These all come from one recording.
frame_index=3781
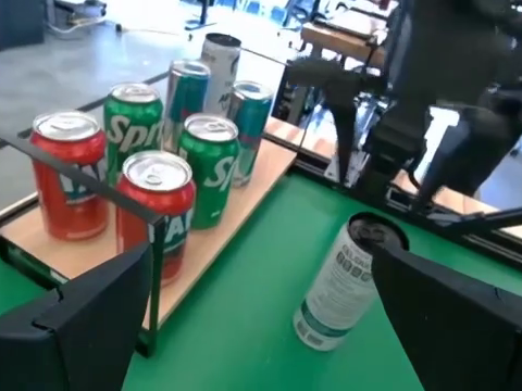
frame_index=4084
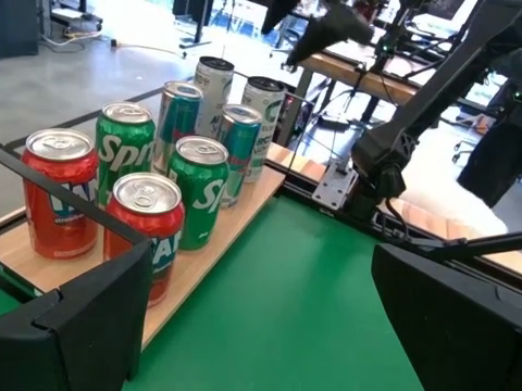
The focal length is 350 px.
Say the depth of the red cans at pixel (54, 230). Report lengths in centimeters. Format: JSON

{"answer_cm": 32.2}

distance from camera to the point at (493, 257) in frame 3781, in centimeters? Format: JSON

{"answer_cm": 59.1}

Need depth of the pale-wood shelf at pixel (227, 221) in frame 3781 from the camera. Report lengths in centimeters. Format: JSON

{"answer_cm": 44.5}

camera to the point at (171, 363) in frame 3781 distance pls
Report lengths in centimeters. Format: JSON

{"answer_cm": 33.7}

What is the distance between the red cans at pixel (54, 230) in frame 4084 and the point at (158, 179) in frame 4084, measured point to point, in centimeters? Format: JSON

{"answer_cm": 12.1}

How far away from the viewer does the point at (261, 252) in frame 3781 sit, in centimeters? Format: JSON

{"answer_cm": 48.8}

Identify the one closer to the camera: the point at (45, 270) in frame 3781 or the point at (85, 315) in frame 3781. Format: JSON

{"answer": "point at (85, 315) in frame 3781"}

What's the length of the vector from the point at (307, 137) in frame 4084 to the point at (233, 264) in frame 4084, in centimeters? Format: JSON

{"answer_cm": 273.9}

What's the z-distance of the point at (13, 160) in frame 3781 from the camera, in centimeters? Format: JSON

{"answer_cm": 180.0}

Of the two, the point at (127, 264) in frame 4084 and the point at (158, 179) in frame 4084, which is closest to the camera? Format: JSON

{"answer": "point at (127, 264) in frame 4084"}

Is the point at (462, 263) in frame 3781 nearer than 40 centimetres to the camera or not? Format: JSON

{"answer": false}

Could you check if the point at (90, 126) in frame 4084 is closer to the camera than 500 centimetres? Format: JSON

{"answer": true}

